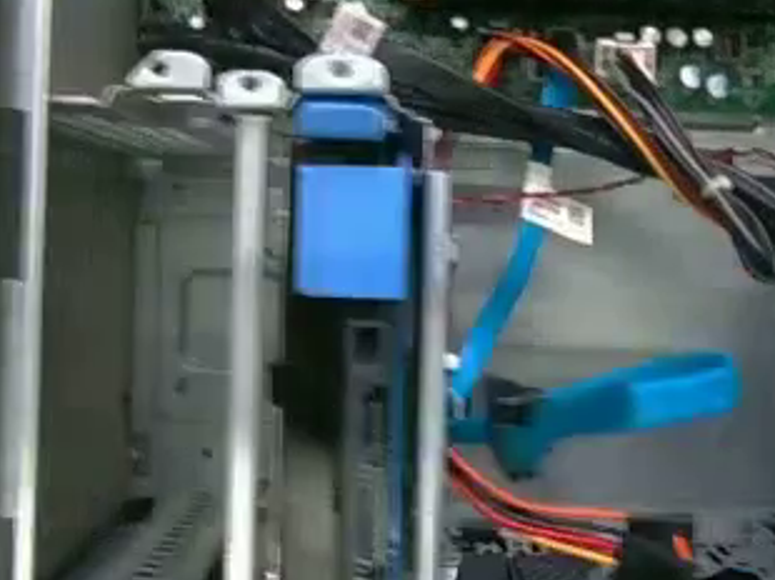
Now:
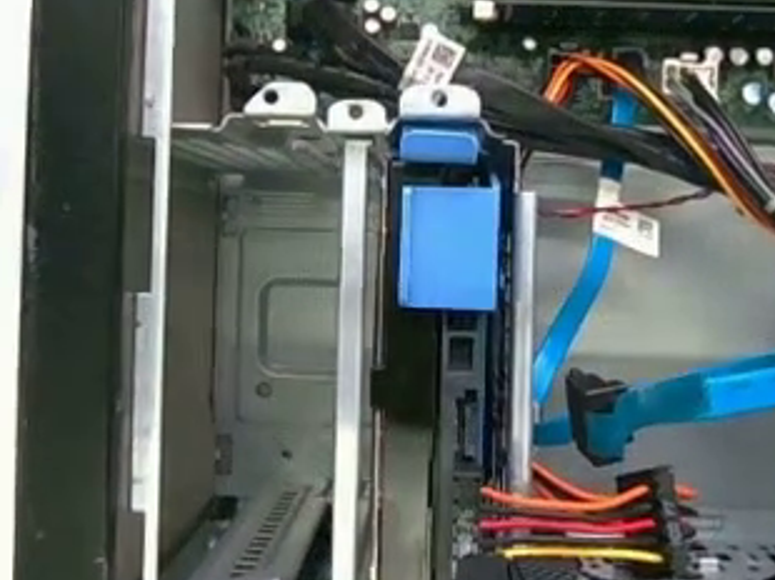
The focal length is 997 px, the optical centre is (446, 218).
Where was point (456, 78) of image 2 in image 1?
[376, 55]
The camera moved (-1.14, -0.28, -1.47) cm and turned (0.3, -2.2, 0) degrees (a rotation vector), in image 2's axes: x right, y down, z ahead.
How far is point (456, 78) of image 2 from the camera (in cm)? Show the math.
Match in image 1: (376, 55)
Lens distortion: small
Without the rotation = (376, 55) rotated by (-0.3, 2.2, 0) degrees = (414, 61)
Parallax in x = 414 - 456 = -42 px
Pixels from centre = 414 - 446 = -32 px
Depth = (focal length * move right - pixels from centre * move ahead) / parallax = (997 * (-1.14) - (-32) * (-1.47)) / (-42) = (-1136.58 - 47.04) / (-42) = -1183.62 / (-42) = 28.2 cm
